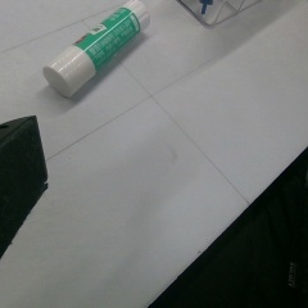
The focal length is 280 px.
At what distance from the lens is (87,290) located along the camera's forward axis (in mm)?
153

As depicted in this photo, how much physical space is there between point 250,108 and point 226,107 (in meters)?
0.02

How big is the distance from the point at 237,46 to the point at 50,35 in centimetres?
16.4

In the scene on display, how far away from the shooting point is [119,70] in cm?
22.0

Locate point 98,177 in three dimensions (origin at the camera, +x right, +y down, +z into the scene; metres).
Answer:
(-0.036, 0.015, 0.181)

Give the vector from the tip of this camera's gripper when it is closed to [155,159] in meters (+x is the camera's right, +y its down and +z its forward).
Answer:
(-0.005, 0.009, 0.086)

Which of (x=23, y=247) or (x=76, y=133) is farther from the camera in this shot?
(x=76, y=133)

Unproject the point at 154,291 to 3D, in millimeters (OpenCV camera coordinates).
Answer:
(0, 79, 159)

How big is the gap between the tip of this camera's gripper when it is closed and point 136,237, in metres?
0.09

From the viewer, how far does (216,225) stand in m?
0.18

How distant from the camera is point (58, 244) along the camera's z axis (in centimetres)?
16.1

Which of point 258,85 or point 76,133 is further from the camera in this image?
point 258,85

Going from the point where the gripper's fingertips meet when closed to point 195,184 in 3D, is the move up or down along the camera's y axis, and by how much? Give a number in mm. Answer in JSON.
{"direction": "down", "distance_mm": 25}

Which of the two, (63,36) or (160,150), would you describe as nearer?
(160,150)

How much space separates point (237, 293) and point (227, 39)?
0.743 ft

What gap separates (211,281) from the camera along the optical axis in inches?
9.07

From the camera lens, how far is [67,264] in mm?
157

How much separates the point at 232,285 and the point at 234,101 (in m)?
0.15

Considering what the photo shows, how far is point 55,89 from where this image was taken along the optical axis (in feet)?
0.65

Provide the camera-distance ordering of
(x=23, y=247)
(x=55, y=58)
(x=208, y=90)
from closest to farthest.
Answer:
(x=23, y=247)
(x=55, y=58)
(x=208, y=90)

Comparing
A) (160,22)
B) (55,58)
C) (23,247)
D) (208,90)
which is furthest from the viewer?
(160,22)

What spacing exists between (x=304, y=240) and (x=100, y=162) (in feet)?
0.60

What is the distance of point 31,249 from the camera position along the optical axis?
0.16 metres

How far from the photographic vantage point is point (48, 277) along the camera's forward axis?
15.3 cm

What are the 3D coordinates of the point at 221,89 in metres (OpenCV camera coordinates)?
(0.056, -0.054, 0.231)

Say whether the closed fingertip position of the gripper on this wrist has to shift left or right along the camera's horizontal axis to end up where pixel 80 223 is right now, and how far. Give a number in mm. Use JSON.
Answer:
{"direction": "left", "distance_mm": 50}
